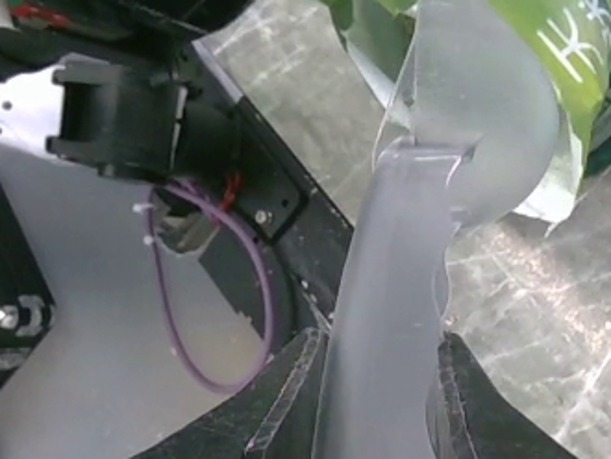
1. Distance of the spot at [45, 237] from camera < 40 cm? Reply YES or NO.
NO
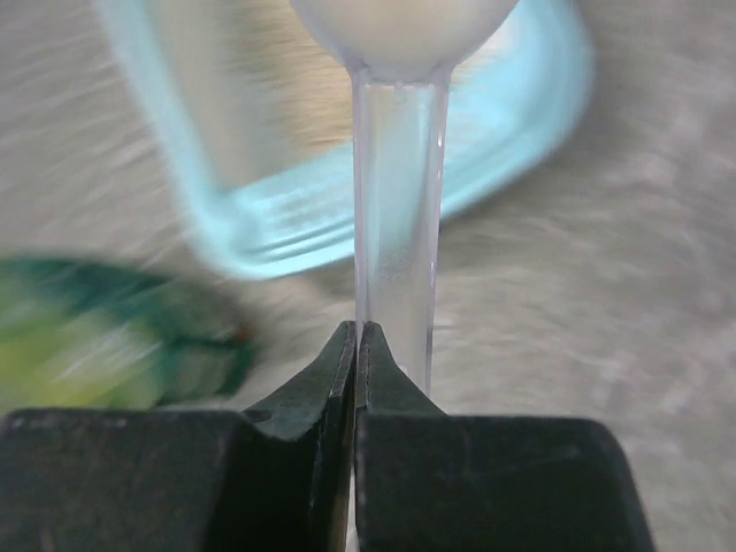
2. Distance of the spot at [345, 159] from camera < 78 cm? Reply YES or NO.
YES
